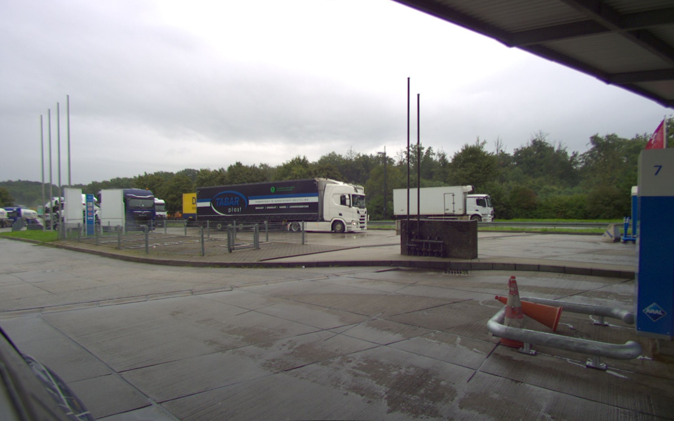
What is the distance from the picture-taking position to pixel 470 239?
31.2 feet

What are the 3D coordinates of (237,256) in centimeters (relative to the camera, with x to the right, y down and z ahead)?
(-298, 145, 1101)

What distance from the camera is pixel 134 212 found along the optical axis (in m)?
29.2

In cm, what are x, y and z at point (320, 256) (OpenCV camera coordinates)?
(-34, 142, 1076)

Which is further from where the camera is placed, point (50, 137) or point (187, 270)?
point (50, 137)

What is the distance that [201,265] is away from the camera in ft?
33.0

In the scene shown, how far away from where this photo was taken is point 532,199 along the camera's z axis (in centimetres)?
3996

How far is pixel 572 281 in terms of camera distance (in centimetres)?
733

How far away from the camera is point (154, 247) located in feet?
47.3

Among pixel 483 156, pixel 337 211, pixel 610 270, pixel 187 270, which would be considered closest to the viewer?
pixel 610 270

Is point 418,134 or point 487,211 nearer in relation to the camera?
point 418,134

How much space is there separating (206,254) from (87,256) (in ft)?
18.9

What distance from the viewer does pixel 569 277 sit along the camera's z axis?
7.52 metres

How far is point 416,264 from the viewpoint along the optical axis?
933 centimetres

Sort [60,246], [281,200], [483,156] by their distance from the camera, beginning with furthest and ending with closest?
1. [483,156]
2. [281,200]
3. [60,246]

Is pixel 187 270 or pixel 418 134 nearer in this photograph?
pixel 187 270

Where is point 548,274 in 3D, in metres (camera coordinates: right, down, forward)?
(4.87, 1.43, 7.86)

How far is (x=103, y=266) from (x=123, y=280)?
10.2 feet

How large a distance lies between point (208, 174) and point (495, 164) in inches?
1877

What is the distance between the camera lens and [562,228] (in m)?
24.2

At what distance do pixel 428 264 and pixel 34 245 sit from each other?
857 inches

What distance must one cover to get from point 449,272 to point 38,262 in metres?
13.2

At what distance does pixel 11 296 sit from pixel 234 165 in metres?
61.9
